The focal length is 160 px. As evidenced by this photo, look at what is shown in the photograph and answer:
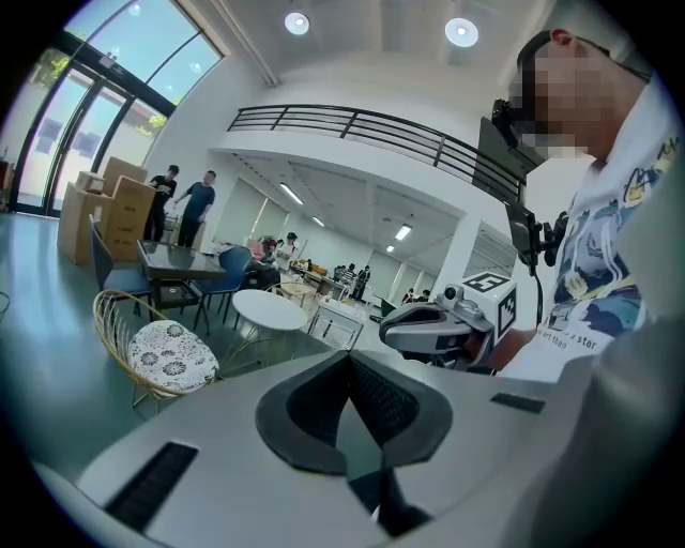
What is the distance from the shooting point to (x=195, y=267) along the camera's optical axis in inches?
38.43

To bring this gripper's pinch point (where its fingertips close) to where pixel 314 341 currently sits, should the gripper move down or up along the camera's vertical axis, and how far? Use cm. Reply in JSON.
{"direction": "down", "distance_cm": 84.5}

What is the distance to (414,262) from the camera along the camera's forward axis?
4947 millimetres

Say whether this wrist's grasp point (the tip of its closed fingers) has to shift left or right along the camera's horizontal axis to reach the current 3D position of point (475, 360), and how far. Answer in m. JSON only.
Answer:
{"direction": "right", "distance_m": 0.153}

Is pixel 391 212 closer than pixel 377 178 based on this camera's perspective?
No

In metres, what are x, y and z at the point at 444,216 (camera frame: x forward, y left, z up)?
(2.654, -1.864, 1.100)

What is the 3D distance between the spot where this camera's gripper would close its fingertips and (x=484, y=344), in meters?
0.166

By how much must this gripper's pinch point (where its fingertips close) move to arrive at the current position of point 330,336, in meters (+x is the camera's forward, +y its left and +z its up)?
(2.446, 0.250, -0.955)

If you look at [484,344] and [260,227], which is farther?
[260,227]

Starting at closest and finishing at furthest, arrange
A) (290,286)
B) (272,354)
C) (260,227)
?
(272,354), (290,286), (260,227)

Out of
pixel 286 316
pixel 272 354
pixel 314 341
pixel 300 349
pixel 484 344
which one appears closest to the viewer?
pixel 484 344

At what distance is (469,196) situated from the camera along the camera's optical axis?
5.944 ft

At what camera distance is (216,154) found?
291.2 cm

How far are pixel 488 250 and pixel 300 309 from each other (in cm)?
405.3

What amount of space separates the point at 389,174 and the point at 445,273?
154.8cm

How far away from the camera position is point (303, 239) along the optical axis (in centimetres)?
517.1

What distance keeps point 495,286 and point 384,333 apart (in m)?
0.167

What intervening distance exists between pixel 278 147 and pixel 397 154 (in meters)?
1.982

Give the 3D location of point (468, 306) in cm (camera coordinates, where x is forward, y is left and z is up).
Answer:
(17.7, -15.9, -4.0)

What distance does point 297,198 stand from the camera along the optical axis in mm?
4459

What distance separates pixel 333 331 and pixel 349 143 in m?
2.969

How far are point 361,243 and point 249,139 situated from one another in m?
3.966

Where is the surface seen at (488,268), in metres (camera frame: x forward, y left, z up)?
(3.729, -4.095, 0.209)

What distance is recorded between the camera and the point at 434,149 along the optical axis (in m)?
2.027

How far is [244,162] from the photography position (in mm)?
3758

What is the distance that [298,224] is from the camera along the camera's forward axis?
5.186m

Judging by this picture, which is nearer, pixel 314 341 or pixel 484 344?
pixel 484 344
